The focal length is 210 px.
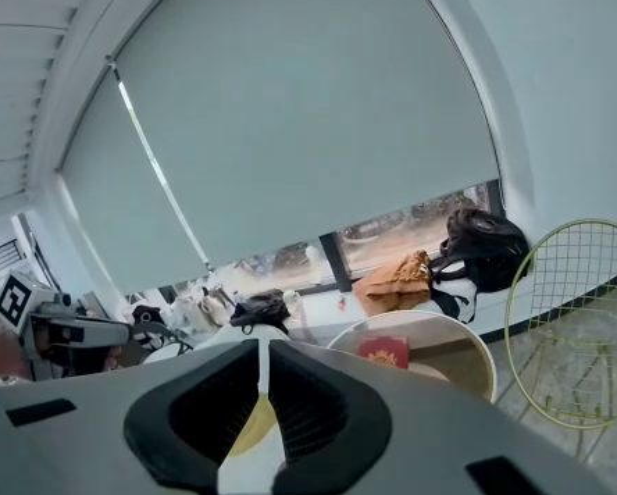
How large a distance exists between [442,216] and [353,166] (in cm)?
67.8

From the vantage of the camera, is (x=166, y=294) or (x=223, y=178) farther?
(x=166, y=294)

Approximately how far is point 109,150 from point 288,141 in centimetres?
152.8

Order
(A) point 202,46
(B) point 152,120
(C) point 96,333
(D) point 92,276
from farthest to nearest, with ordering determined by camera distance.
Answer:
1. (D) point 92,276
2. (B) point 152,120
3. (A) point 202,46
4. (C) point 96,333

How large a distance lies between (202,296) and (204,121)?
3.666 ft

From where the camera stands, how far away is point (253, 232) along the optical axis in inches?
45.32

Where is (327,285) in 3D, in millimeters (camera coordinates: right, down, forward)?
(120, 240, 1330)

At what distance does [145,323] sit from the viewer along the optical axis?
1.283 m

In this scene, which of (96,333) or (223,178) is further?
(223,178)

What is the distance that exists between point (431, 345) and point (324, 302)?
62.0 cm

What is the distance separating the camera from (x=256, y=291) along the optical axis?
1.643 meters

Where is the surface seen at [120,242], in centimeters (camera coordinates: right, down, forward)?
(-176.9, -3.0, 149.7)

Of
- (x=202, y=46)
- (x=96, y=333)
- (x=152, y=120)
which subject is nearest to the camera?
(x=96, y=333)

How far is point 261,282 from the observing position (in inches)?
68.06

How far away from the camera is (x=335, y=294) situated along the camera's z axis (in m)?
1.264

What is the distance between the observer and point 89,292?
179.3 centimetres

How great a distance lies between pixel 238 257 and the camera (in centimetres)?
124.5

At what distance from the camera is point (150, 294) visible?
1.886 meters

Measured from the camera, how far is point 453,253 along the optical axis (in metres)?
0.819

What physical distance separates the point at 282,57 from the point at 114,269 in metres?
2.526

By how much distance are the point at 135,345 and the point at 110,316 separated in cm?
133.2

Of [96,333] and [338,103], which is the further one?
[338,103]

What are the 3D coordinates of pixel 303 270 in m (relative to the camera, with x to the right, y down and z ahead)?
(-0.037, 0.184, 1.688)
